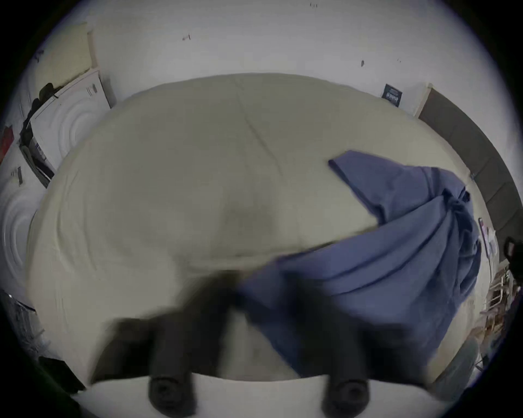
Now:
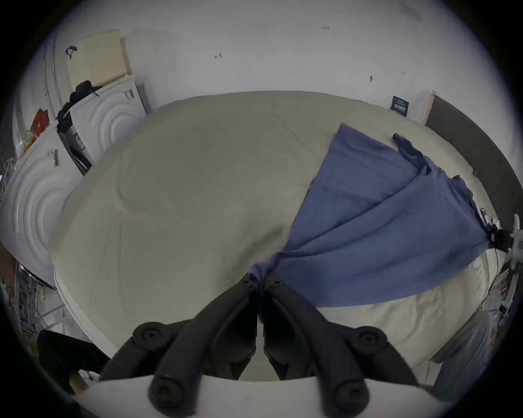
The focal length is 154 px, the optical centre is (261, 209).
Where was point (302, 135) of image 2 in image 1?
[266, 131]
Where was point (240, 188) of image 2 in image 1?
[150, 242]
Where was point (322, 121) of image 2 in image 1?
[300, 108]
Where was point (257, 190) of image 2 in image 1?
[170, 247]
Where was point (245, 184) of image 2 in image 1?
[156, 234]
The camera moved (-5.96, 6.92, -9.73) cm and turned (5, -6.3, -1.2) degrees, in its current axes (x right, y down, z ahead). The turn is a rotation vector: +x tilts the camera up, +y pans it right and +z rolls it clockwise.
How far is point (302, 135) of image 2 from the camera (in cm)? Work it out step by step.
Same point in image 1: (266, 131)
Lens distortion: too large to triangulate
Estimated depth ~ 31.1 cm
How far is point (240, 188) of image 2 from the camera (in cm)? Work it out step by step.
Same point in image 1: (150, 242)
Lens distortion: too large to triangulate
Estimated depth ~ 22.1 cm
